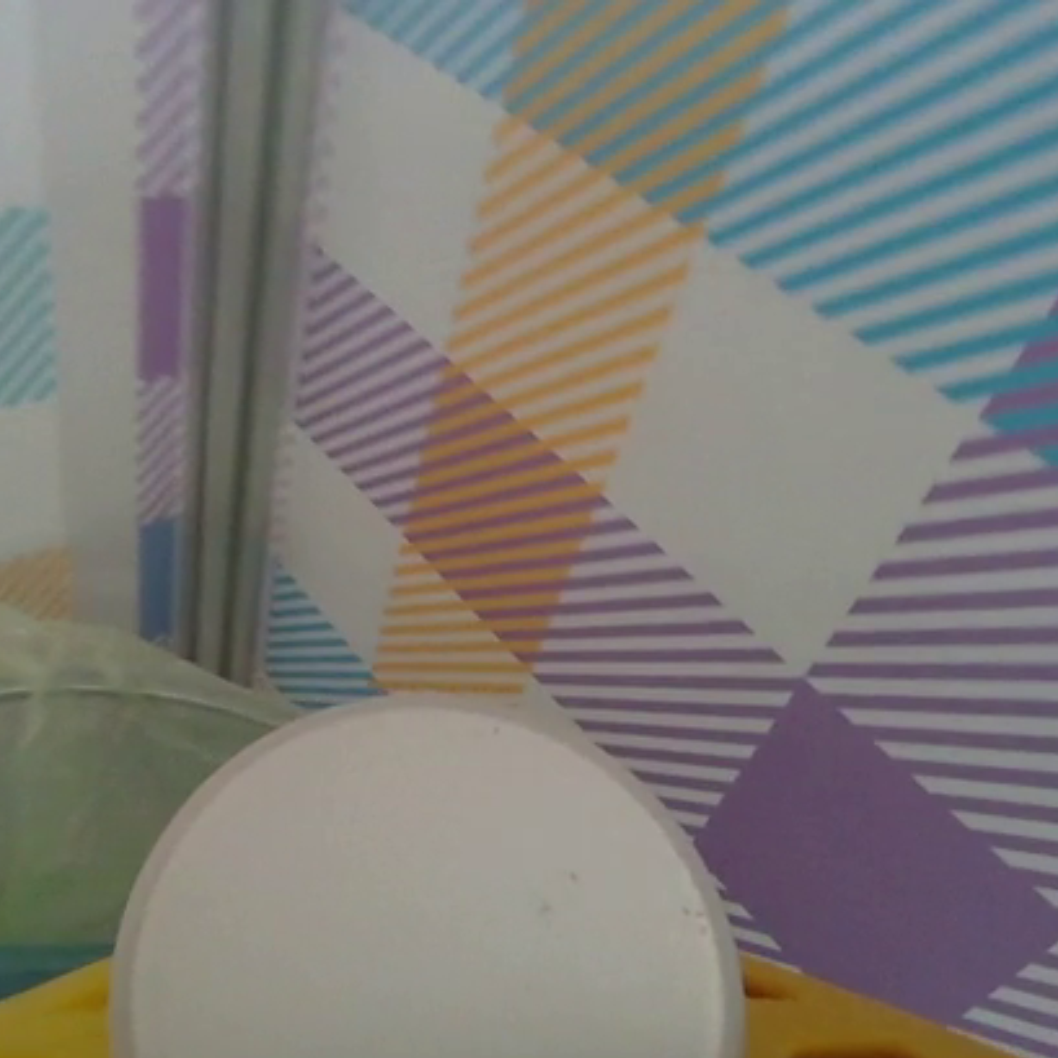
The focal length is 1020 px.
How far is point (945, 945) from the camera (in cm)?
27.3
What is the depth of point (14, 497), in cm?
47.5
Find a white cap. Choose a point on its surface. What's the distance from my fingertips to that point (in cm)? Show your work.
Where the fingertips would meet: at (423, 1007), depth: about 9.3 cm
White cap: at (428, 981), depth: about 6.4 cm
Ahead = object depth - fingertip depth = 6.4 - 9.3 = -2.9 cm
Right of the fingertips: about 0.0 cm
Down from the fingertips: about -1.3 cm
Straight-line distance = sqrt(ahead^2 + right^2 + down^2) = sqrt((-2.9)^2 + 0.0^2 + (-1.3)^2) = 3.2 cm
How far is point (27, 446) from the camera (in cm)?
46.0
